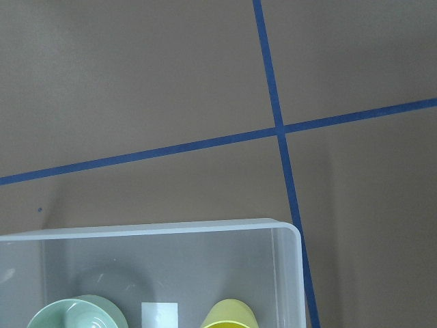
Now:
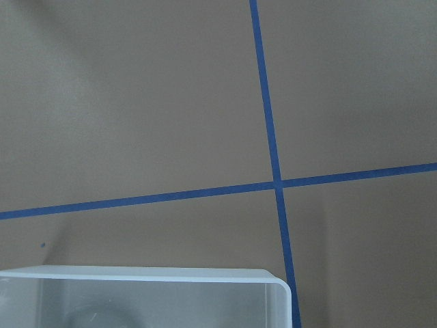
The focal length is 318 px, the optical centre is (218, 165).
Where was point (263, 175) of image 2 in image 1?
[265, 122]
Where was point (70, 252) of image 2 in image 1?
[69, 214]
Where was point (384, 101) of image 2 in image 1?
[390, 33]
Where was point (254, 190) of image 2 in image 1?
[255, 138]
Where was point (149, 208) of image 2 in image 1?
[146, 164]
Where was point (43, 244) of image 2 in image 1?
[40, 209]
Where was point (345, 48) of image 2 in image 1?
out of view
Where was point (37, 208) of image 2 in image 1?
[30, 172]
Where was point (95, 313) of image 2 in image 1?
[101, 273]
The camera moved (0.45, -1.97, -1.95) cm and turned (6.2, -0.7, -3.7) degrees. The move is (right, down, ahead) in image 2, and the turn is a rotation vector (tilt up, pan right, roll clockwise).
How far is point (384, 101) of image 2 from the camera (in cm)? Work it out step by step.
Same point in image 1: (390, 33)
Lens distortion: small
With the camera's turn undone = (390, 33) rotated by (-6.2, 0.7, 3.7) degrees = (396, 82)
Shift in y = 82 - 101 = -19 px
Pixels from centre = 82 - 165 = -83 px
Depth = (focal length * move down - pixels from centre * move ahead) / shift = (318 * (-1.97) - (-83) * (-1.95)) / (-19) = (-626.46 - 161.85) / (-19) = -788.31 / (-19) = 41.5 cm
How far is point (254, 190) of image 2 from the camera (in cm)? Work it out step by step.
Same point in image 1: (255, 138)
Lens distortion: small
With the camera's turn undone = (255, 138) rotated by (-6.2, 0.7, 3.7) degrees = (259, 175)
Shift in y = 175 - 190 = -15 px
Pixels from centre = 175 - 165 = 10 px
Depth = (focal length * move down - pixels from centre * move ahead) / shift = (318 * (-1.97) - 10 * (-1.95)) / (-15) = (-626.46 - (-19.5)) / (-15) = -606.96 / (-15) = 40.5 cm
